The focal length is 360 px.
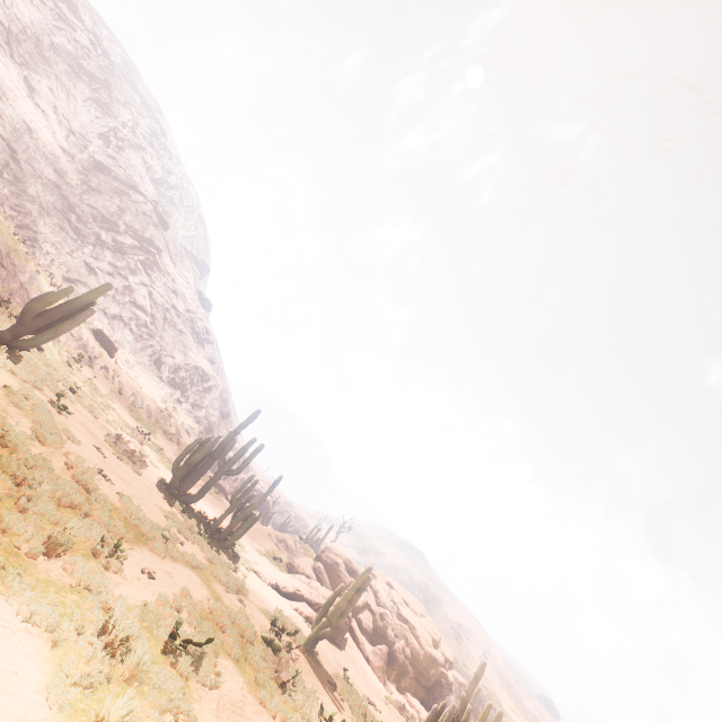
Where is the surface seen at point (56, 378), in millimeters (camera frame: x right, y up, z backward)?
(-13870, -798, -16469)

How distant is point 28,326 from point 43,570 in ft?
38.8

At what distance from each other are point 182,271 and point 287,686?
208 feet

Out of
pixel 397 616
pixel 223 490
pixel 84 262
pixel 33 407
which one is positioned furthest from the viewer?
pixel 84 262

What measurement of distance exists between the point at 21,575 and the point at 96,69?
83904 millimetres

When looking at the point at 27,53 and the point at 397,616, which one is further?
the point at 27,53

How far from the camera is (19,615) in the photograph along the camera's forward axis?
4254mm

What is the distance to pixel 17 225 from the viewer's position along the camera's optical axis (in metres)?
31.7

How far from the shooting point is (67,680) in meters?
3.95

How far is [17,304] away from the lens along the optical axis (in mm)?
18422

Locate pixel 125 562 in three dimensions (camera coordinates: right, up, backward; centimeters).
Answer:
(-496, -424, -761)

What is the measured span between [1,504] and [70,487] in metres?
2.13

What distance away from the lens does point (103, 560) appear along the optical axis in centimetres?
681

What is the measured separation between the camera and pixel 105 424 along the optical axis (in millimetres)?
17922

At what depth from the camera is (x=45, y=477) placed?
293 inches

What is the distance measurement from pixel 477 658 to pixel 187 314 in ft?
257

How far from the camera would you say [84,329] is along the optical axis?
82.3ft

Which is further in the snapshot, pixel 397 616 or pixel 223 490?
pixel 223 490

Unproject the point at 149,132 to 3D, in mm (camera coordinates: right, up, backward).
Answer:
(-40686, 43941, -69438)

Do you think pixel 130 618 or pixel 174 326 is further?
pixel 174 326

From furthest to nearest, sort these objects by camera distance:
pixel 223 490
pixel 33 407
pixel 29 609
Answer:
1. pixel 223 490
2. pixel 33 407
3. pixel 29 609

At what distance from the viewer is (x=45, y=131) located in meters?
43.6

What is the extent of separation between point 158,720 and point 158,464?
1880 centimetres
